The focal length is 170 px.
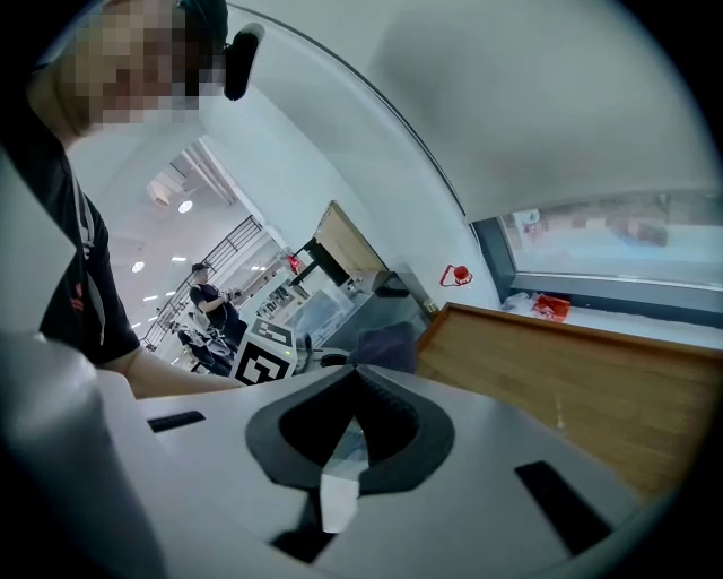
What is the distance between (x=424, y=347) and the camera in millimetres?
314

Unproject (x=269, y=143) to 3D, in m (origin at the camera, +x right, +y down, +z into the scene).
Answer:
(-0.266, -0.415, 0.387)

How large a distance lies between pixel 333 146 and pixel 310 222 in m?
0.429

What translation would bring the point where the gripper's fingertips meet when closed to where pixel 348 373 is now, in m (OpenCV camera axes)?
(0.001, 0.001, -0.013)

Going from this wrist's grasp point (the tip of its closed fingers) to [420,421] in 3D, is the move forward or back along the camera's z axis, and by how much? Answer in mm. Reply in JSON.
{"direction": "back", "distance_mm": 55}

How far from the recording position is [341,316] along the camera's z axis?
0.360m

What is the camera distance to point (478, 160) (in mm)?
259

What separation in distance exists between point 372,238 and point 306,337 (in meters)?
0.265

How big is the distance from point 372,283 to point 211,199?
7.421m

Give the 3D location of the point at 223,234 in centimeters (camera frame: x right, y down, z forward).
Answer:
(-510.5, -180.5, 528.1)

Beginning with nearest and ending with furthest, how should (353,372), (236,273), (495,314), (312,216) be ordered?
(353,372) → (495,314) → (312,216) → (236,273)

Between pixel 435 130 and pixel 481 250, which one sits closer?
pixel 435 130

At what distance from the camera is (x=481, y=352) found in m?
0.231

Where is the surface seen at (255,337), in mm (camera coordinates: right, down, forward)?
(-108, 57, 158)

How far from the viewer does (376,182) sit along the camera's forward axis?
32.2 cm

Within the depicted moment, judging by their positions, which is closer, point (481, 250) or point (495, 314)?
point (495, 314)

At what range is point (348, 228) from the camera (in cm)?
41.9

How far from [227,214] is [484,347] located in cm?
762.5

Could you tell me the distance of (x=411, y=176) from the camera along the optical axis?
34.9cm

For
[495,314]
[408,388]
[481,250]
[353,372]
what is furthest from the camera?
[481,250]

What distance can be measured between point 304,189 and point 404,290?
41.7 centimetres

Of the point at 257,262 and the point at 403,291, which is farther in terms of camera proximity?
the point at 257,262

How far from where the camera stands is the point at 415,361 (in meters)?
0.235

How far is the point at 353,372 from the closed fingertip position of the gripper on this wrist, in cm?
1.1

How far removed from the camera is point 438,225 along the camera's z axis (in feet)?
1.263

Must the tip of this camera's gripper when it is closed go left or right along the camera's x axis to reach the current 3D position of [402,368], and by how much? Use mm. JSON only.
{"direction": "right", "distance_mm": 70}

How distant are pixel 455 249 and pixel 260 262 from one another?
23.606ft
